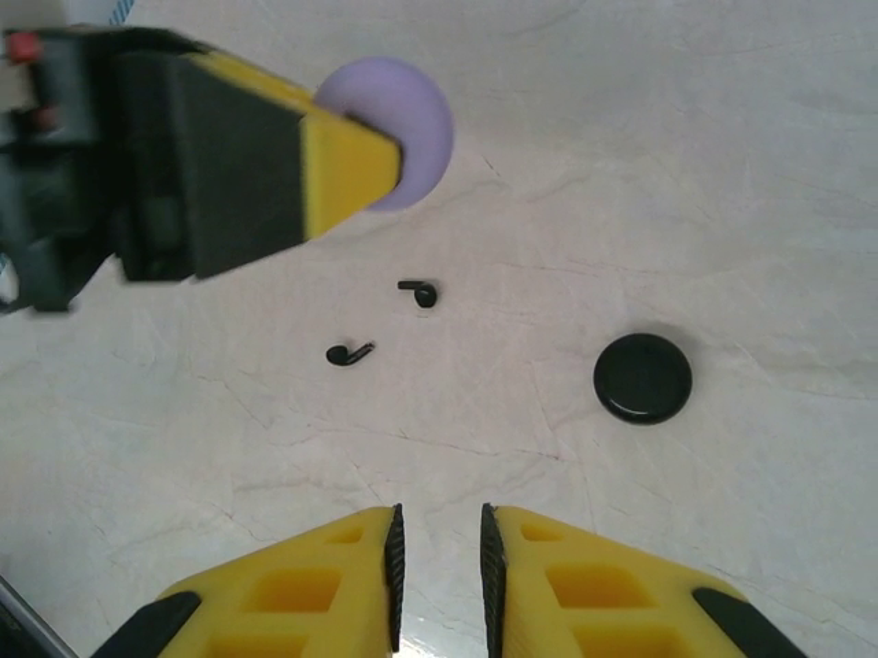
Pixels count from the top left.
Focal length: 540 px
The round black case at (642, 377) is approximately 4.9 centimeters in width.
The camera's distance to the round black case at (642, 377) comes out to 28.1 centimeters.
